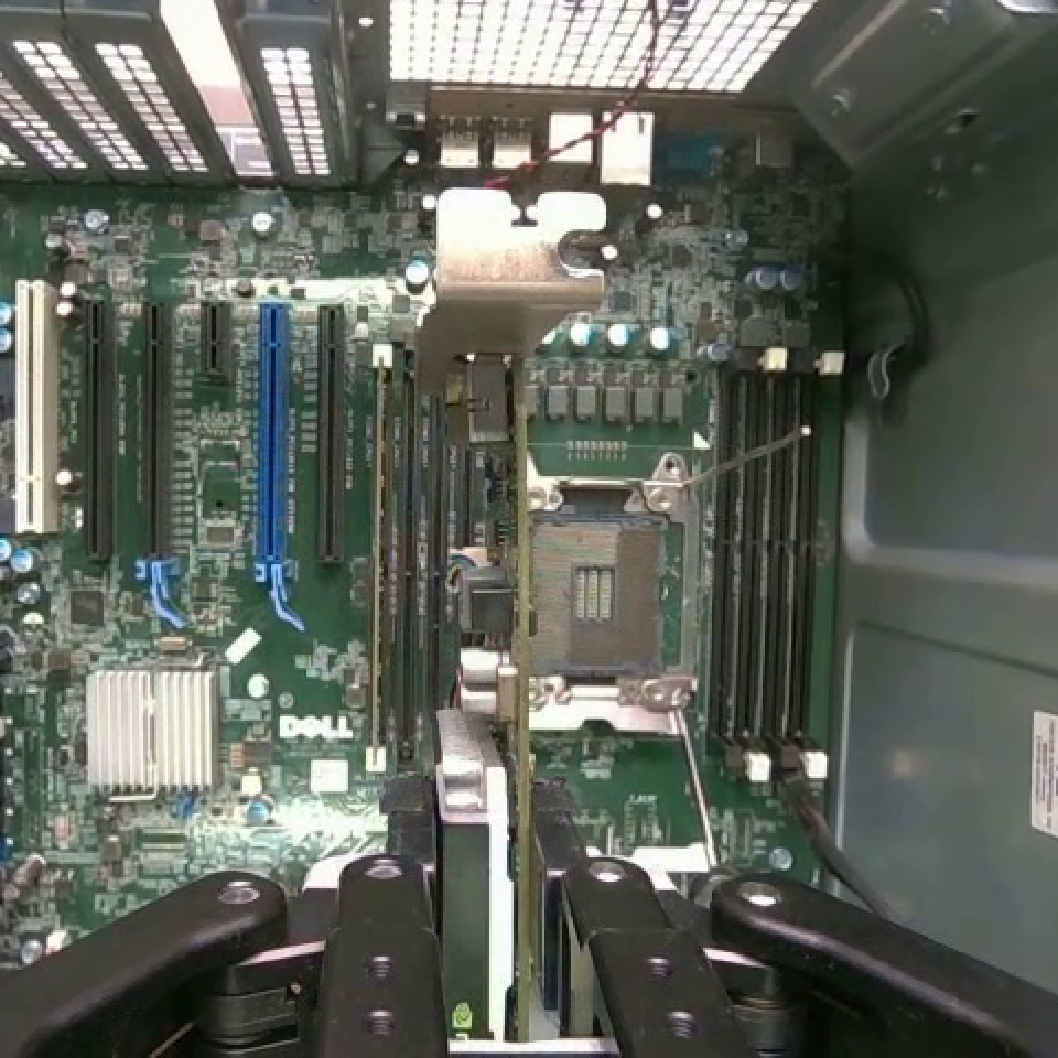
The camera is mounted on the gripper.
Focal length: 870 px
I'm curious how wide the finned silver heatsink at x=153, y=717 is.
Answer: Approx. 4.6 centimeters
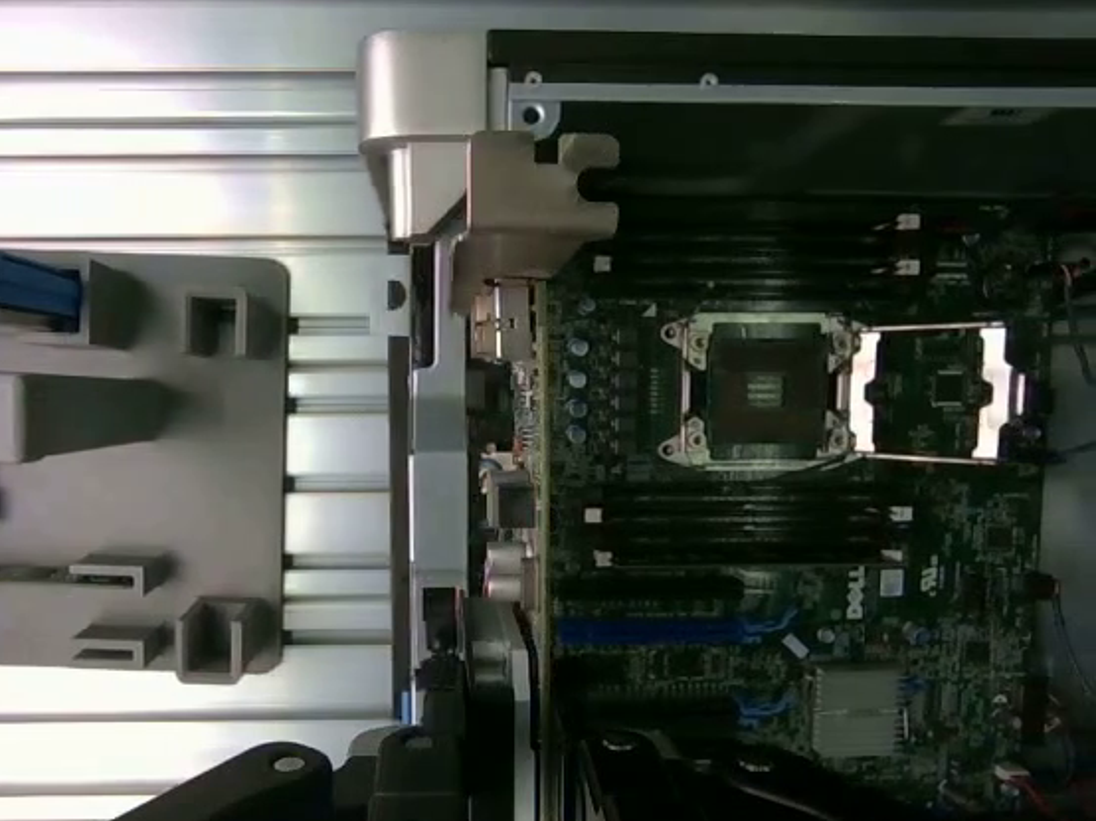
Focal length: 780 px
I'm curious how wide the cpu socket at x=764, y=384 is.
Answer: Approx. 8.0 centimeters
